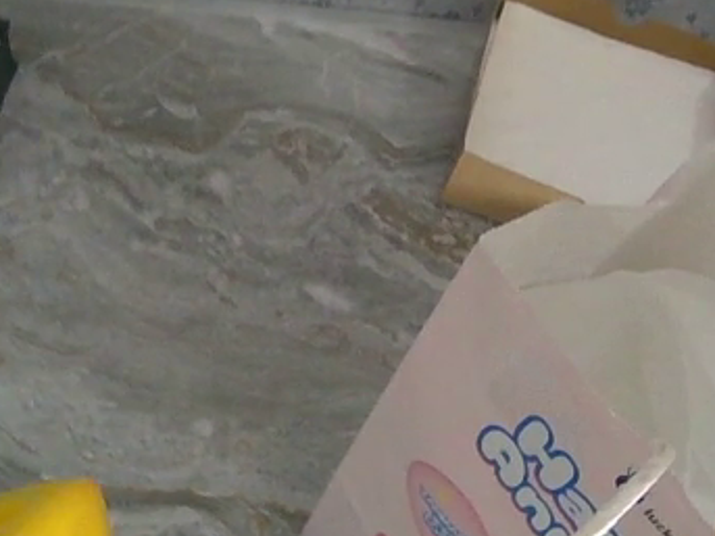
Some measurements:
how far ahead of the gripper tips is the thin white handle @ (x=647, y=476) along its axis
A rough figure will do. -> ~0.06 metres
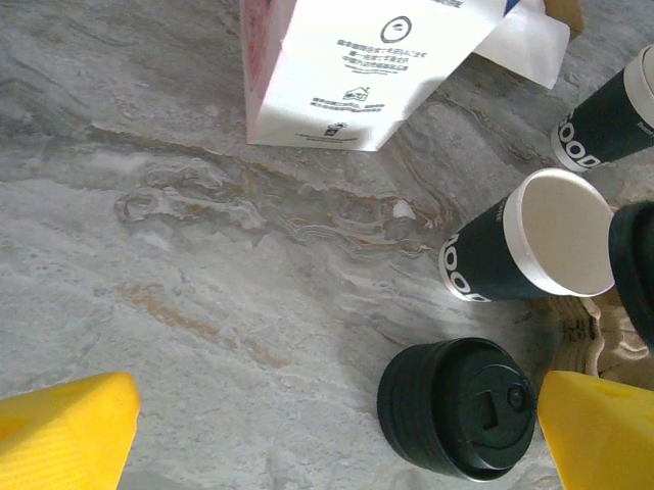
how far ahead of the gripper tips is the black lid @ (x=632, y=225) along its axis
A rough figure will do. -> ~0.10 metres
